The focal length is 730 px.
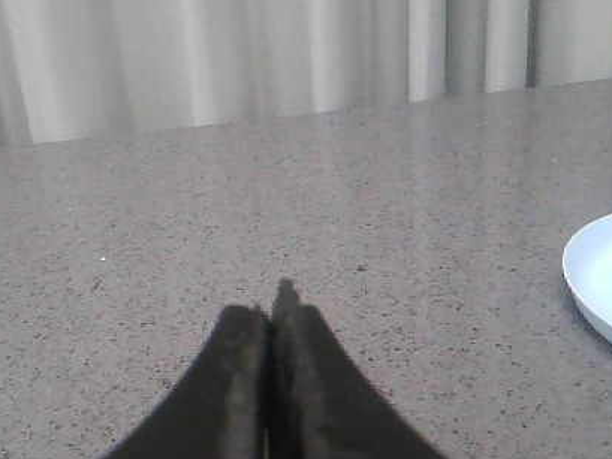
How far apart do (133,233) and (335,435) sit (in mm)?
506

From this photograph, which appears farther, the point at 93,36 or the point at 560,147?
the point at 93,36

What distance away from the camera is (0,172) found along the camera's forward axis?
70.6 cm

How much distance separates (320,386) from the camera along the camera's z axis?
9.2cm

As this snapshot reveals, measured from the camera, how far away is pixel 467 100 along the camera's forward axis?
0.799 metres

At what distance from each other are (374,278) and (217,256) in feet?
0.383

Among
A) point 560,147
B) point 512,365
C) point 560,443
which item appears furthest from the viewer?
point 560,147

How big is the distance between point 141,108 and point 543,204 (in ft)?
1.453

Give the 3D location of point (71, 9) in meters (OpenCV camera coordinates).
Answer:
(-0.239, -0.223, 0.728)

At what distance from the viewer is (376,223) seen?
1.816ft

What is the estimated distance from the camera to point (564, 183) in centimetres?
59.5

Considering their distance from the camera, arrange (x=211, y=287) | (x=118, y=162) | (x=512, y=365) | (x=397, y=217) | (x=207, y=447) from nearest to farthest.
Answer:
(x=207, y=447) → (x=512, y=365) → (x=211, y=287) → (x=397, y=217) → (x=118, y=162)

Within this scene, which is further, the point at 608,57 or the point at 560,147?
the point at 608,57

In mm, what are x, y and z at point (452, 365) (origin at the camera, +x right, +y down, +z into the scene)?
(78, 73, 402)

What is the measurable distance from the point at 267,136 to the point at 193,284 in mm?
287

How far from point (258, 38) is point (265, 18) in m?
0.022

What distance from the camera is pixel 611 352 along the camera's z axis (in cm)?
40.4

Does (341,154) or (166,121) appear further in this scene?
(166,121)

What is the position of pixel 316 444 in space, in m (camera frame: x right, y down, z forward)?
(0.001, 0.023, 0.080)

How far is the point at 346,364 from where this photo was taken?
0.100 m

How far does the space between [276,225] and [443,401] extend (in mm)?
225

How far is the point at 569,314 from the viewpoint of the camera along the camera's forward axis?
43.6 centimetres

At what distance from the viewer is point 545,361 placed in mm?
401
